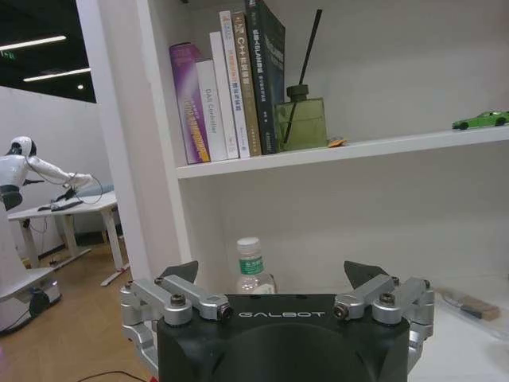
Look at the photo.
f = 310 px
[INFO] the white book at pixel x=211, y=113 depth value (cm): 54
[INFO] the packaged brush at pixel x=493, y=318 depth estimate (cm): 55
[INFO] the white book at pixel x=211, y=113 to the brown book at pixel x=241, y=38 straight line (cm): 13
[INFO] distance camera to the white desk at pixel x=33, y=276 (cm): 253
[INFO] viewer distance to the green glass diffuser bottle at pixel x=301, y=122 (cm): 58
